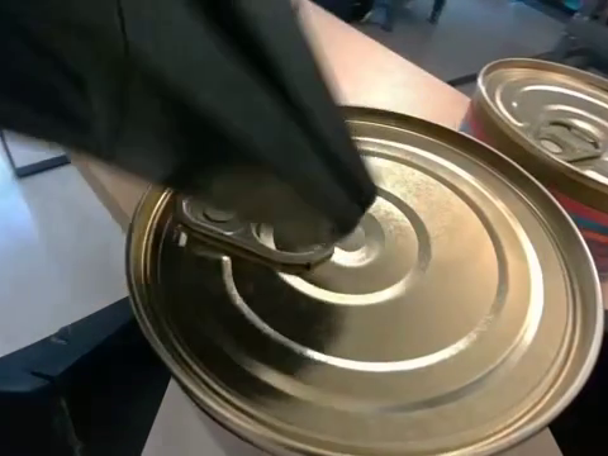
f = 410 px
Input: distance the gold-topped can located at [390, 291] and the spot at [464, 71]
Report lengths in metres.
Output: It comes to 2.600 m.
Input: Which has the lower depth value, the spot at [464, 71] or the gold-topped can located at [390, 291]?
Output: The gold-topped can located at [390, 291], by the look of it.
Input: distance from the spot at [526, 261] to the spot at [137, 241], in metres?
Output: Estimated: 0.076 m.
